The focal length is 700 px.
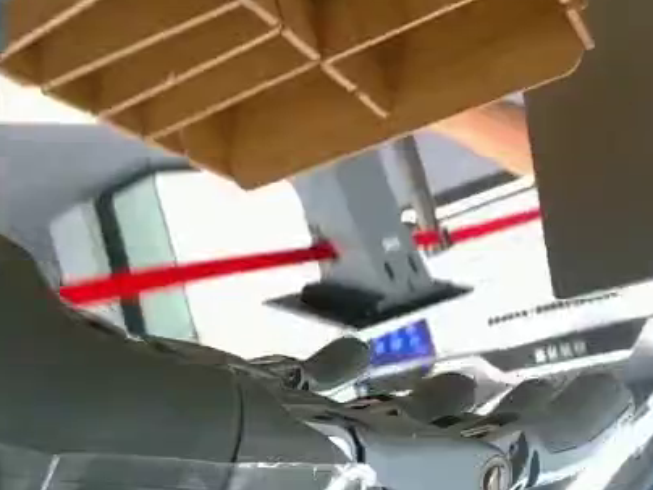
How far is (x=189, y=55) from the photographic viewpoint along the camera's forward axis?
30.0 centimetres

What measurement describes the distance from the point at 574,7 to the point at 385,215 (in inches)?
56.64

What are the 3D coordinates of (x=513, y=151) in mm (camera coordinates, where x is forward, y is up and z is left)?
(744, 103, -205)

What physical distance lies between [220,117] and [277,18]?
0.376 feet

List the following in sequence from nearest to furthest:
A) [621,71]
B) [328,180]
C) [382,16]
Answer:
1. [382,16]
2. [621,71]
3. [328,180]

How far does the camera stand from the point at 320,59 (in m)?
0.294

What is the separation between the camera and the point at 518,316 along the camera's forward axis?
7.044 meters

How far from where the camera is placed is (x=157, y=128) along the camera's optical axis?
342mm

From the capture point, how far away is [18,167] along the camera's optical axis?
320.9 cm

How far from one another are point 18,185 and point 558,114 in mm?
3460

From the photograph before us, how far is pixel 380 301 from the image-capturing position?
158.3 centimetres

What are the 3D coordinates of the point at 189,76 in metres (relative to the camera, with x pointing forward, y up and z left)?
(0.327, 0.076, 0.060)

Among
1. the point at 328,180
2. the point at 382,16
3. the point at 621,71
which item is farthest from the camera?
the point at 328,180

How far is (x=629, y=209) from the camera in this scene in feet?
1.065

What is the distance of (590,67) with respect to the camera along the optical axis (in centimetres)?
35.5

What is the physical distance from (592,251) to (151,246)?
11.583 feet

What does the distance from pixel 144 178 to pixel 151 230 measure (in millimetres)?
261

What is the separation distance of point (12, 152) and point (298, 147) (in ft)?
9.632

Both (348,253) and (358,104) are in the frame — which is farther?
(348,253)

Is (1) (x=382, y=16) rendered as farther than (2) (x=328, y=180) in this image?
No

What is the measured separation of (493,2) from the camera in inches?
12.06

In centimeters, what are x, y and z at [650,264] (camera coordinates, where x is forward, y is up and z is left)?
(31.2, -1.0, -15.4)
